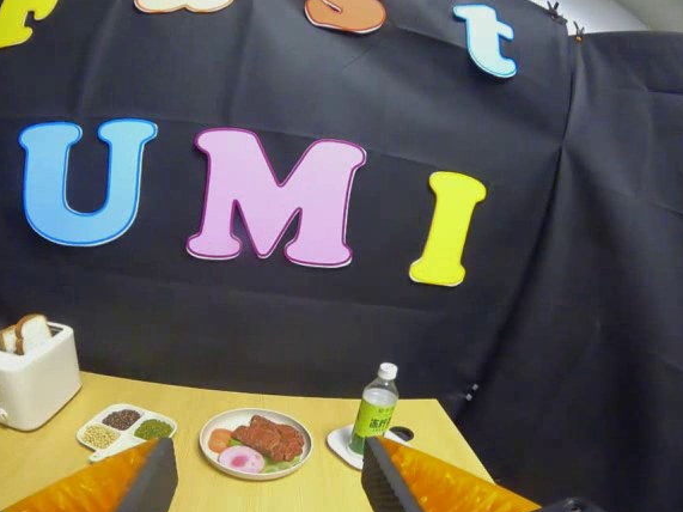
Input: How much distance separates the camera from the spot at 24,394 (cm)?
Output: 47
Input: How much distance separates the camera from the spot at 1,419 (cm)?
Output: 45
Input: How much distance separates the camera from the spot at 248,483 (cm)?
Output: 50
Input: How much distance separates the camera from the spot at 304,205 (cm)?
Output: 75
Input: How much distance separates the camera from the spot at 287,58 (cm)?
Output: 69
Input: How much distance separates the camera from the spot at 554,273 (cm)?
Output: 86
